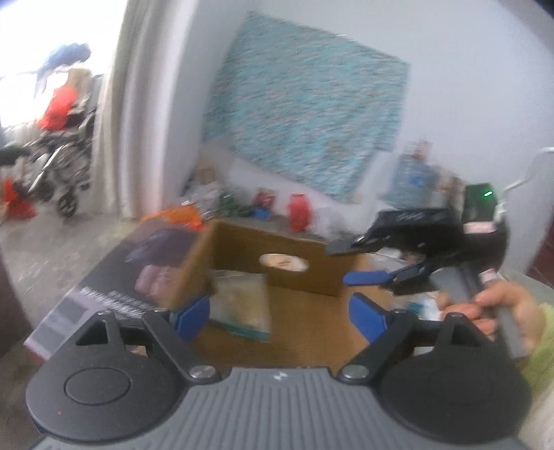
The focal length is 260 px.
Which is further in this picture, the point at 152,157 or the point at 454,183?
the point at 454,183

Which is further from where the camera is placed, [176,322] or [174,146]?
[174,146]

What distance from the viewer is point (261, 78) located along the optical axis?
154.5 centimetres

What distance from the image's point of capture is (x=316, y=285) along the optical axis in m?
0.48

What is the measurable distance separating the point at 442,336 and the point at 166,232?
66.8 centimetres

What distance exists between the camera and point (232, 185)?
1.92 metres

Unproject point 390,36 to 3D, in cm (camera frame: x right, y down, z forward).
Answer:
(81.3, -146.2, 133.3)

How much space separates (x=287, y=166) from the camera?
181.4 centimetres

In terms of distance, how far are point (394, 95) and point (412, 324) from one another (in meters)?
1.92

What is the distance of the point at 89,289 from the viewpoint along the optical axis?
0.39 m

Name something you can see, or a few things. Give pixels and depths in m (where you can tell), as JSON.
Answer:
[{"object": "curtain", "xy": [138, 121], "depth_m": 1.141}, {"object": "dark printed carton", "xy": [138, 277], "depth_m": 0.467}, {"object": "wheeled chair", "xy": [58, 166]}, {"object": "open cardboard box", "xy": [301, 277], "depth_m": 0.467}, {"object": "teal patterned cloth", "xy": [305, 114], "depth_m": 1.643}]

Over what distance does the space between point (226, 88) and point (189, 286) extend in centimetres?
171.3

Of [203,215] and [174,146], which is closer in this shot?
[174,146]

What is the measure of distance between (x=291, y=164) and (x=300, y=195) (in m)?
0.24

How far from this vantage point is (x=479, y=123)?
1435 millimetres

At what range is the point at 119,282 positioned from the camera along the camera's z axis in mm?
435

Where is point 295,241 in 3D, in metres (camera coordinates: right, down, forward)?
(0.027, 0.009, 0.433)

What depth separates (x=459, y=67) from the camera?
4.241 ft
